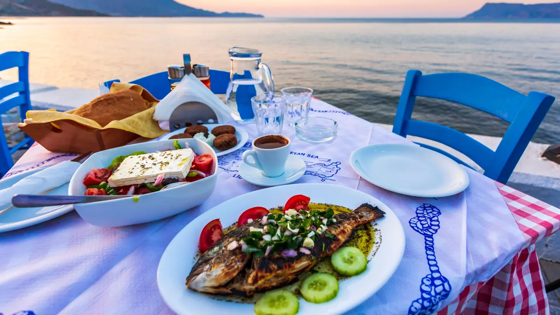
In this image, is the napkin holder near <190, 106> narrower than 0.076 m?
Nope
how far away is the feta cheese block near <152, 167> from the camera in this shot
0.528 m
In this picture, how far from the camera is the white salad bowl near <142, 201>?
0.446 m
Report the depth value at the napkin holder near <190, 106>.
0.834 m
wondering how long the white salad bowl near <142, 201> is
0.200 m
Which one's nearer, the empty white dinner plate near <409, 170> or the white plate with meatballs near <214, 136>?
The empty white dinner plate
